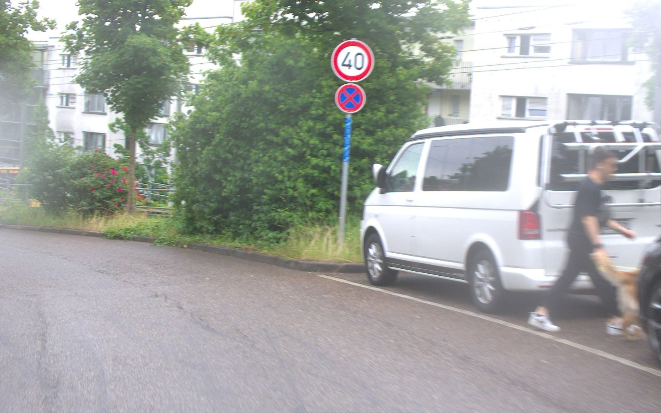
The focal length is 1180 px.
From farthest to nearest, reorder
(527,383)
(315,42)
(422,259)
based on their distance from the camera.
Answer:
(315,42)
(422,259)
(527,383)

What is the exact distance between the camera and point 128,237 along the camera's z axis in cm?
2403

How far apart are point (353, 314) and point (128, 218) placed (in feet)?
46.9

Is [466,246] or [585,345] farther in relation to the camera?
[466,246]

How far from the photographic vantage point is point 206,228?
22.2 metres

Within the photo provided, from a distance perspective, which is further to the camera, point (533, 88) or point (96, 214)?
point (533, 88)

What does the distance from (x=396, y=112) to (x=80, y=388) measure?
33.1ft

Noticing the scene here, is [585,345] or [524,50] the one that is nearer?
[585,345]

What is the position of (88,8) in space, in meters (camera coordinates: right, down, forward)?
(-5.36, -4.31, 26.35)

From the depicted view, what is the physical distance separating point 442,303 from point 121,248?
405 inches

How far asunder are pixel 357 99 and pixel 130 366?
26.6ft

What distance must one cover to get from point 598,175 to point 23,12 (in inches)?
960

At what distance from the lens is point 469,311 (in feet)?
40.9

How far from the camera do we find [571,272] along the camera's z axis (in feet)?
34.9

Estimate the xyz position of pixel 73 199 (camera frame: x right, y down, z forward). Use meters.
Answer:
(-6.20, -0.07, 28.64)

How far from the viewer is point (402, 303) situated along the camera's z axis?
13269 millimetres

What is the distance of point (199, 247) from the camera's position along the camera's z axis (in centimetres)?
2128

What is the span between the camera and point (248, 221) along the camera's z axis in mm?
20891

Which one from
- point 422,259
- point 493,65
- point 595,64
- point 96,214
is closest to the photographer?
point 422,259

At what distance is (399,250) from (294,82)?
4950mm

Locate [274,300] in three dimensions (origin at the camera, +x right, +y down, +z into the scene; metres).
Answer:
(-0.64, 1.15, 13.95)

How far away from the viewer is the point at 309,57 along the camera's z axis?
1746 cm

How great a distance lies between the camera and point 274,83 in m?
17.9
